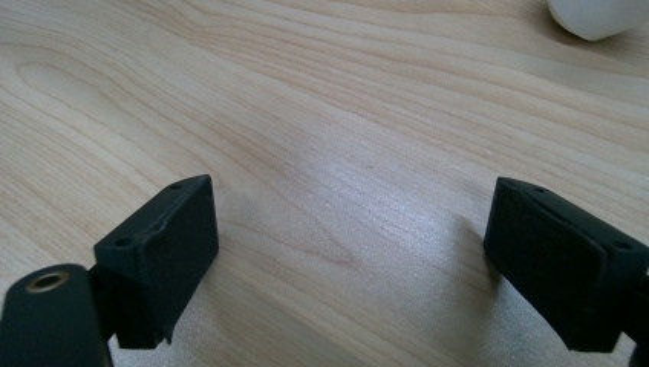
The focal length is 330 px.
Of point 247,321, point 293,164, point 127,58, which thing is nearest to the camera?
point 247,321

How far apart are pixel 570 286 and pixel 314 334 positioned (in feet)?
0.204

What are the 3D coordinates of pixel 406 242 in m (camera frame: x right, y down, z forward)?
(0.026, 0.019, 0.105)

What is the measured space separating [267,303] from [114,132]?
0.084m

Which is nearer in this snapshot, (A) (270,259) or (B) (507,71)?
(A) (270,259)

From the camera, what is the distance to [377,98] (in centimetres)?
12.9

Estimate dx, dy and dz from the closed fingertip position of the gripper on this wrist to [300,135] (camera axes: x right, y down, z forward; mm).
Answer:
(-17, -24, 9)

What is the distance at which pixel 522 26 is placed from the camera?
0.483 ft

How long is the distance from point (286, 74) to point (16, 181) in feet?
0.333

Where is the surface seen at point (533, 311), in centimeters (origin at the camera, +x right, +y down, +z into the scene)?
(6.1, 3.7, 9.6)

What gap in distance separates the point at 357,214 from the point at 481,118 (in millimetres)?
62

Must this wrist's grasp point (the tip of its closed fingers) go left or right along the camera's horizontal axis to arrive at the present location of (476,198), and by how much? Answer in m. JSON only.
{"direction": "right", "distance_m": 0.042}

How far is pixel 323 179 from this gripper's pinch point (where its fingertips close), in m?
0.012

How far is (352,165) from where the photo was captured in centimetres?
11.6

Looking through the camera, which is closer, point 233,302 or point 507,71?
point 233,302

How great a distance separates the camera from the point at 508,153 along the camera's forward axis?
11.9 centimetres

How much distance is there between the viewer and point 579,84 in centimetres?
13.3

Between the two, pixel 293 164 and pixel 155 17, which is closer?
pixel 293 164

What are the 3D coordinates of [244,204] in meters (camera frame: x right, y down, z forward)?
(-0.026, 0.007, 0.109)

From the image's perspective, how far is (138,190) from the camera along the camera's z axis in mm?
111

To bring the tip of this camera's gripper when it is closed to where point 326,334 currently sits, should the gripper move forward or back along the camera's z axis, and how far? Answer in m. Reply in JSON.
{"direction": "back", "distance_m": 0.020}

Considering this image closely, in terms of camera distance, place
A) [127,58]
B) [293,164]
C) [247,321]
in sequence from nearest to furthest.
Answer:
1. [247,321]
2. [293,164]
3. [127,58]

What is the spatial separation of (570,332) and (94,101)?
0.162 meters

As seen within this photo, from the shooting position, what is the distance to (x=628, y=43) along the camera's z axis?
0.470ft

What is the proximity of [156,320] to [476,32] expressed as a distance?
6.24 inches

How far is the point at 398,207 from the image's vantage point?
0.360 ft

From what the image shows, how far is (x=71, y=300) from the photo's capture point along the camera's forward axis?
0.054 metres
